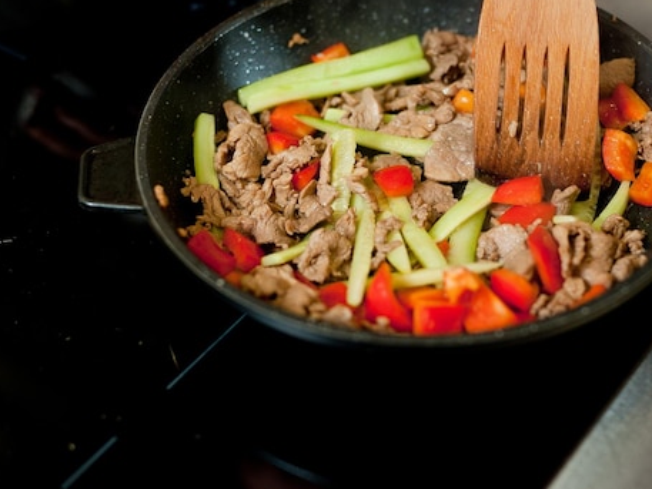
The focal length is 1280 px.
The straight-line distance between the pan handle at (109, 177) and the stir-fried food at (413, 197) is 0.145 m.
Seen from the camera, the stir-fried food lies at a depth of 0.627 m.
